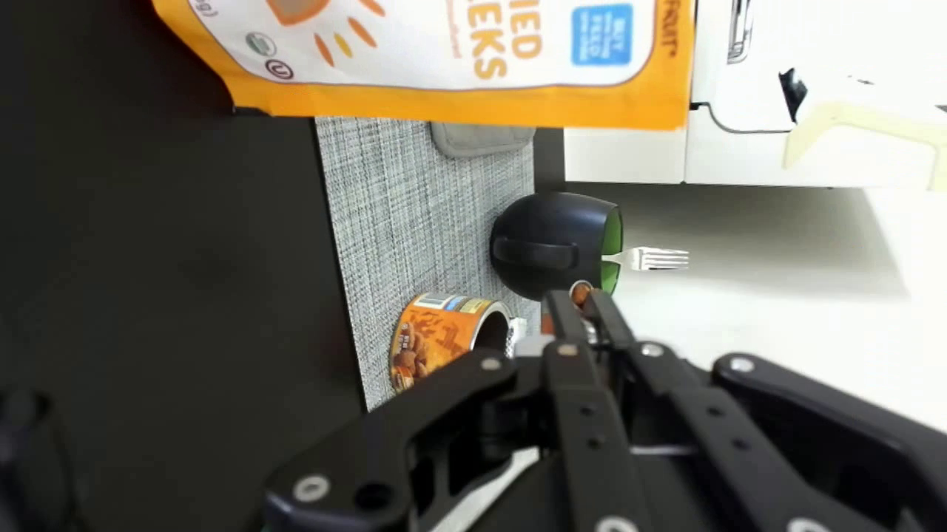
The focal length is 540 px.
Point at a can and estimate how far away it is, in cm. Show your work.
Position in the image: (452, 324)
Endpoints: (390, 351), (505, 305)
Apparent size = sqrt((505 - 390)^2 + (351 - 305)^2) = 124 px
True size ≈ 8.8 cm
Depth = focal length * true size / apparent size = 540 * 8.8 / 124 = 38.3 cm
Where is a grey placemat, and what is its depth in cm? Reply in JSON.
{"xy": [416, 200], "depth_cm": 38.6}
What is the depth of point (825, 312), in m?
0.681
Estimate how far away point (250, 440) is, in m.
0.272
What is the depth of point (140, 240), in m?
0.211
